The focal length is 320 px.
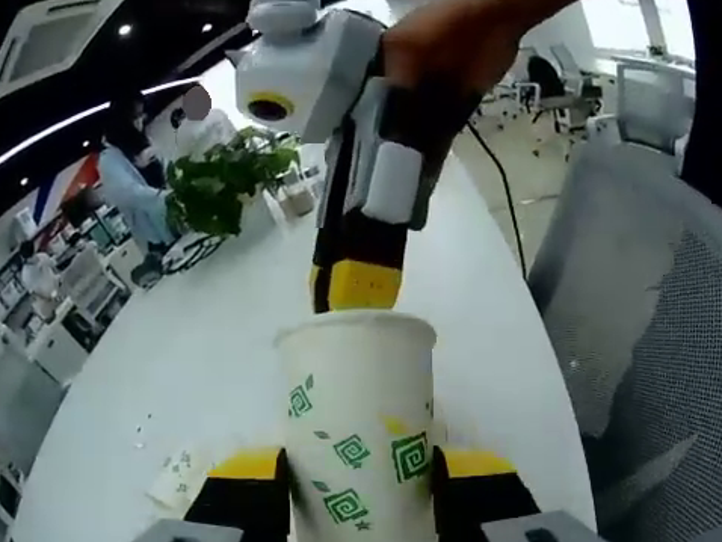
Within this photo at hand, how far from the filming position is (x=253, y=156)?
2.430 ft

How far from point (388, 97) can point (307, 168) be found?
0.791 meters

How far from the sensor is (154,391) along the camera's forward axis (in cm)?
46.7

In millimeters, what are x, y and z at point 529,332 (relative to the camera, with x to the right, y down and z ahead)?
(186, 64, 312)

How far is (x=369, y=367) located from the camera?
9.5cm

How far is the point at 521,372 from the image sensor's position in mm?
279

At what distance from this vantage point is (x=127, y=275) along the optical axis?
246.2cm

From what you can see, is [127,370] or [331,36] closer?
[331,36]

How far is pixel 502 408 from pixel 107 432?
0.677 metres

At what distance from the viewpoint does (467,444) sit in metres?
0.243

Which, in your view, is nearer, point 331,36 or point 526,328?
point 331,36

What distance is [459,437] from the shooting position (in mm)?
252

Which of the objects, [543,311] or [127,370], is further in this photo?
[127,370]

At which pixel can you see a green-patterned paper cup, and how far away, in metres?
(358,434), 0.089 metres

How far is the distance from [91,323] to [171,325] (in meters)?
2.329

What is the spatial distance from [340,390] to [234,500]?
0.153ft

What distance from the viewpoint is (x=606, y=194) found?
10.23 inches

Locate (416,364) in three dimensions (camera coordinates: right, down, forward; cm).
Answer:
(1.9, 3.2, 10.4)
